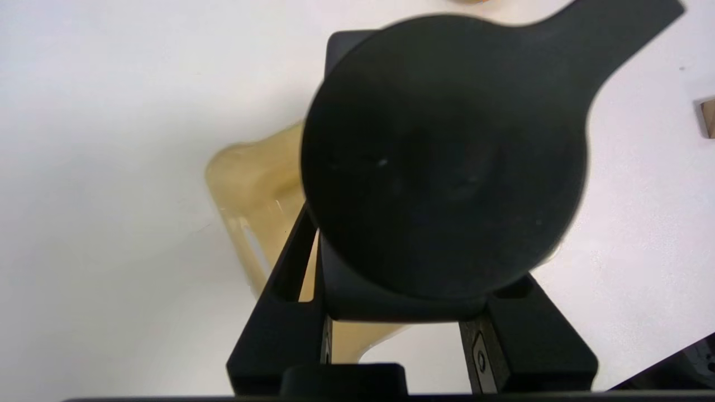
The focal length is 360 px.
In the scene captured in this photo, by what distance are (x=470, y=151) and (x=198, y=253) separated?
226 mm

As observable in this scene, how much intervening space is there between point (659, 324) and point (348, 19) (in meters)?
0.336

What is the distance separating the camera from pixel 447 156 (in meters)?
0.085

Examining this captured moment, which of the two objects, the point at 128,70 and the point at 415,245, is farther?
the point at 128,70

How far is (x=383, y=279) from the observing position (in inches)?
3.40

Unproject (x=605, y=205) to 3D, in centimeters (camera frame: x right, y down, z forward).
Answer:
(19.4, 0.1, 27.8)

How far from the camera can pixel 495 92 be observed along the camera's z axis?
8.4cm

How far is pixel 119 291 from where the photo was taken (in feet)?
0.824

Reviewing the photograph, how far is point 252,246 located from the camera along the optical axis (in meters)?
0.259

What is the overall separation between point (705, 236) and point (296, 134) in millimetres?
327

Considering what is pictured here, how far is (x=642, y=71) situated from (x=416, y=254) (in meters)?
0.316

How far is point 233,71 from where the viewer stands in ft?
0.868

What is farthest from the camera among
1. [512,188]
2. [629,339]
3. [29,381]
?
[629,339]

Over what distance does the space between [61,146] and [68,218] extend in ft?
0.171

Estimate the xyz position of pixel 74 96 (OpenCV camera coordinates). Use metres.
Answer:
(-0.203, -0.077, 0.255)

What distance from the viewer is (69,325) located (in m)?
0.248

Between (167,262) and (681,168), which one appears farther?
(681,168)

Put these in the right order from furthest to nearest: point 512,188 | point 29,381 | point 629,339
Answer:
point 629,339 > point 29,381 > point 512,188

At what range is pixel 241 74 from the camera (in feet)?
0.869

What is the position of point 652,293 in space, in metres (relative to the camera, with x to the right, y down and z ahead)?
(0.230, 0.071, 0.277)

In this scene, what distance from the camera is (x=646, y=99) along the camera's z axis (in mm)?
285

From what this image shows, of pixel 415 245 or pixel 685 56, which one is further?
pixel 685 56

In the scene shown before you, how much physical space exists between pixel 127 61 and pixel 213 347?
8.49 inches
